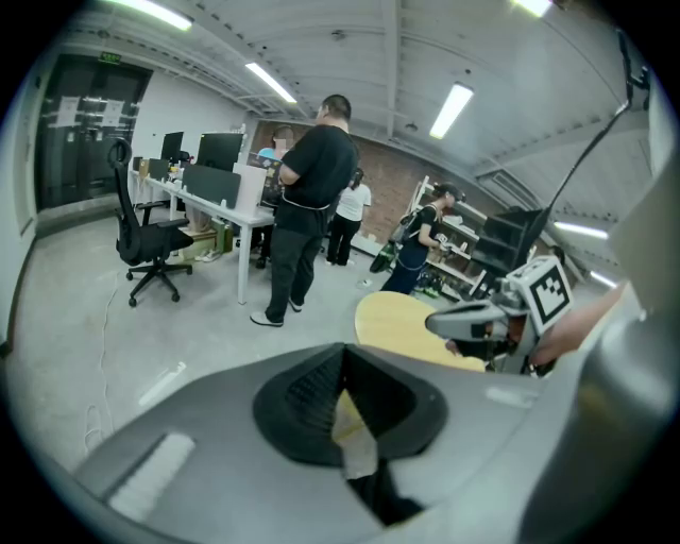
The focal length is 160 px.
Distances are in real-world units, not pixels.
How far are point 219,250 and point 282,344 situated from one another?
1.44 meters

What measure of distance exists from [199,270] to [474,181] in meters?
4.94

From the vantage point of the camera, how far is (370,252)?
3.76 metres

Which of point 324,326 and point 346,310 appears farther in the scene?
point 346,310

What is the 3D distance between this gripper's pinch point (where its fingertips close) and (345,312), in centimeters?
160.3

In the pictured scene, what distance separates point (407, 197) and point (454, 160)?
4.464 feet

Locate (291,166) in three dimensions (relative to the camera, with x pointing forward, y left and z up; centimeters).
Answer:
(64.5, 22.9, 44.6)

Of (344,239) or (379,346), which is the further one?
(344,239)

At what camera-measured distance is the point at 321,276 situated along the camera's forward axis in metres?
2.14

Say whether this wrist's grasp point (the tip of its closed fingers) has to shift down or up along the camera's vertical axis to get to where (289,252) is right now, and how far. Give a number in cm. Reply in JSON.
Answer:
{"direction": "up", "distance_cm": 12.4}

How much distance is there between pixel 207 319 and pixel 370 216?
342.4 centimetres

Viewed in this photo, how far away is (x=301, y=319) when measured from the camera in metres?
1.35

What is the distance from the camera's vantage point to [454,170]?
275.0 cm

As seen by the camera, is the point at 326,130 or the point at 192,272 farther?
the point at 192,272

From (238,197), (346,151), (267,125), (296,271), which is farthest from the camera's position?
(267,125)

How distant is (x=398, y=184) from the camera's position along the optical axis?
3213 millimetres

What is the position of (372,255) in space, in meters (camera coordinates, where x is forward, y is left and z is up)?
(3.768, -0.724, 0.212)

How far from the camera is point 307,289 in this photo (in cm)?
134.1

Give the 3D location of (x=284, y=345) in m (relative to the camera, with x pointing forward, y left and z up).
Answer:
(1.055, 0.420, -0.594)

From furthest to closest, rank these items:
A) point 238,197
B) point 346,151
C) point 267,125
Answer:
point 267,125 > point 238,197 > point 346,151

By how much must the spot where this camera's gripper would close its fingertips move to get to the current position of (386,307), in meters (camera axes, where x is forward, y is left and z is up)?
(0.548, -0.181, -0.132)

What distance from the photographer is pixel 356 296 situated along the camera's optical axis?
2003 mm

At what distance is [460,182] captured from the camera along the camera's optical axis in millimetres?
2869

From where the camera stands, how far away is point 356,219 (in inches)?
90.88

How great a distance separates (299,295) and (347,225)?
141.2cm

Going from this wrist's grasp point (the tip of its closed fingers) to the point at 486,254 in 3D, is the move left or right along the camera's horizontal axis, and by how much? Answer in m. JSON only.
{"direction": "right", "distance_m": 1.846}

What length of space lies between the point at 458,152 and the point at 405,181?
4.272 ft
